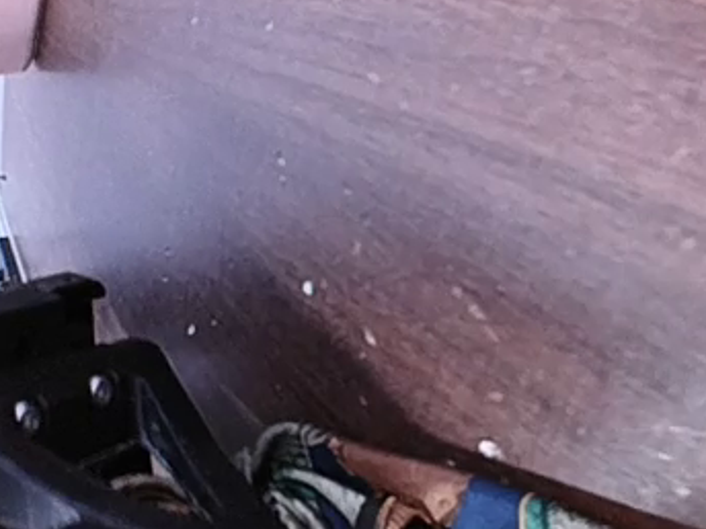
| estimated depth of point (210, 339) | 190 millimeters |
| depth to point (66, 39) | 332 millimeters |
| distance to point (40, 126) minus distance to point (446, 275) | 296 millimeters |
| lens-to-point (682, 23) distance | 69 millimeters |
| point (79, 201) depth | 317 millimeters |
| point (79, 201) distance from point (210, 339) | 165 millimeters |
